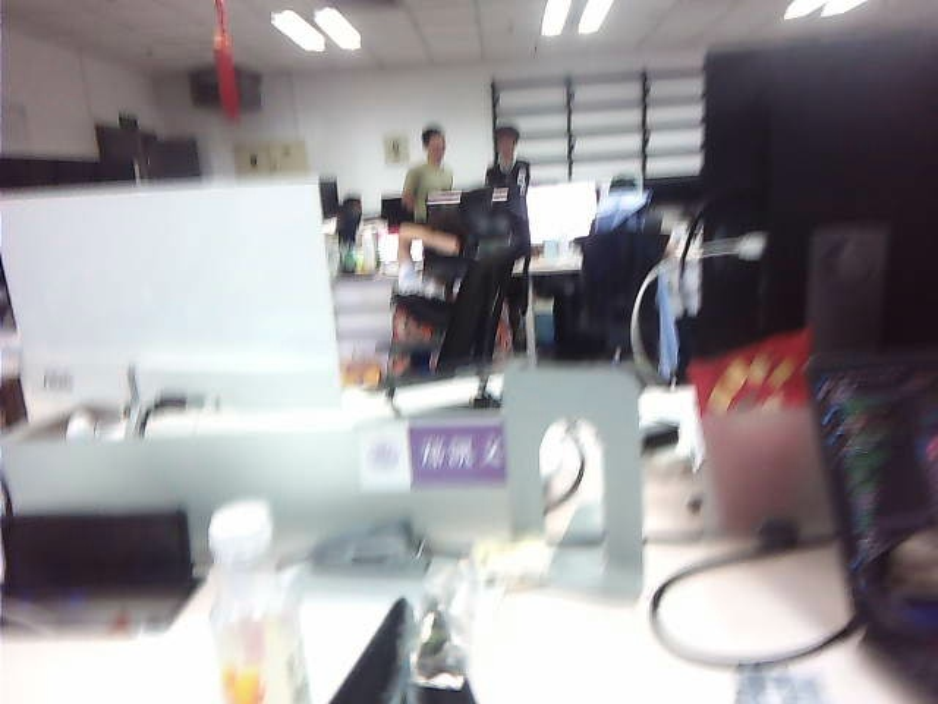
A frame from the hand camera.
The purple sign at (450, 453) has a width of 7 cm.
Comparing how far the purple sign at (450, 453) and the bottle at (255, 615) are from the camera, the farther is the purple sign.
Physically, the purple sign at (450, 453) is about 11 cm in length.
